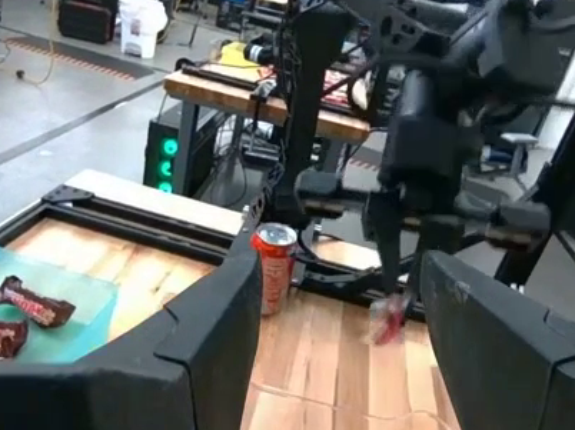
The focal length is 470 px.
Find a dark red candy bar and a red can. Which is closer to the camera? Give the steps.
Dark red candy bar: pixel (49, 310), depth ≈ 54.5 cm
Red can: pixel (275, 237), depth ≈ 62.4 cm
Comparison: 54.5 < 62.4
Closer: dark red candy bar
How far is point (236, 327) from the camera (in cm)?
7.9
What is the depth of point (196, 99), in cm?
174.1
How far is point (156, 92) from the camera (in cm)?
433.6
